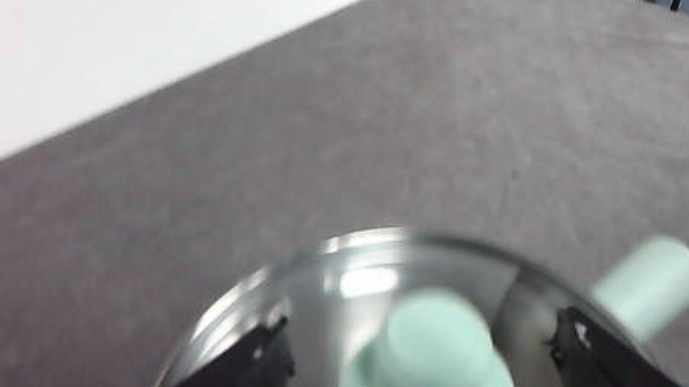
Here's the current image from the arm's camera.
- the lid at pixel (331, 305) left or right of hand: Left.
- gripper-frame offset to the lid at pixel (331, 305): Left by 3.5 centimetres, down by 6.3 centimetres and forward by 11.1 centimetres.
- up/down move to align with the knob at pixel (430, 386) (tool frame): Down by 4.0 centimetres.
